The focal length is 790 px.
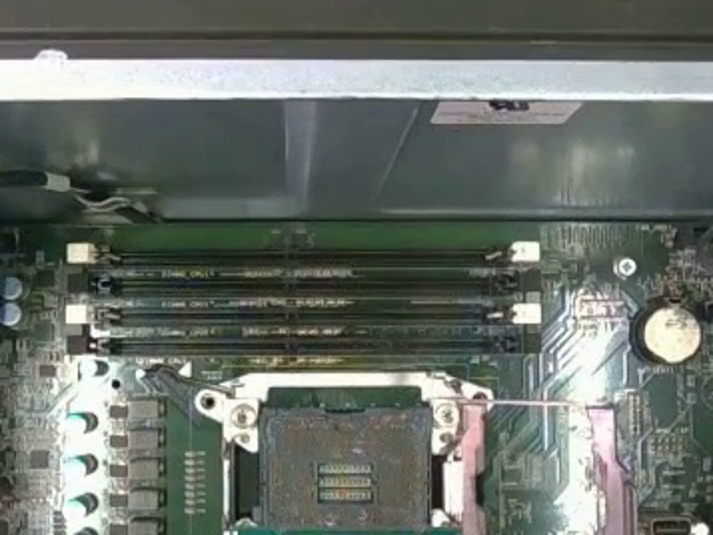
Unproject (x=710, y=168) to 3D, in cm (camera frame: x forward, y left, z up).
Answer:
(21.9, -9.4, 2.6)

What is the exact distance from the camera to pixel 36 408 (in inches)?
10.44

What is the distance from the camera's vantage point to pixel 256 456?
267 millimetres

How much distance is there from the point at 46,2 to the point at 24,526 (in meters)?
0.196

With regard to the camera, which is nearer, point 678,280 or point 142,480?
point 142,480

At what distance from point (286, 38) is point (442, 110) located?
0.163 ft

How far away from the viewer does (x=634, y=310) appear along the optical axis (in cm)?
28.6

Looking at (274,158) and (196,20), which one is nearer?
(196,20)

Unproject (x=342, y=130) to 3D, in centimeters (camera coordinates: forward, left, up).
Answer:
(18.0, 0.3, 3.0)

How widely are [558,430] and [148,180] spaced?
0.162 metres

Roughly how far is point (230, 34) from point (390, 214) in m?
0.150

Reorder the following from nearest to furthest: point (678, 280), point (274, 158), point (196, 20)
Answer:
point (196, 20), point (274, 158), point (678, 280)

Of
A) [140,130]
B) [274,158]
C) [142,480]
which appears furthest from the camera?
[142,480]

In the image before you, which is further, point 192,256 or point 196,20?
point 192,256

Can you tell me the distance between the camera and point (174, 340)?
27.0cm

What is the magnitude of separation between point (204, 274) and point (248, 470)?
0.070 metres

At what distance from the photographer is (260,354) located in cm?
27.2

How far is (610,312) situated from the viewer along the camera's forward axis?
0.936ft

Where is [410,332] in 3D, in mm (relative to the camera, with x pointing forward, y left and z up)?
(277, -18, -23)

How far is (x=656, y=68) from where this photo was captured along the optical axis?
5.41 inches

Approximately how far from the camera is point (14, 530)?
0.850ft

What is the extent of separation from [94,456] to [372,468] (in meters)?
0.096

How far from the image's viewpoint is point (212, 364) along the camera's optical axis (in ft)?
0.890
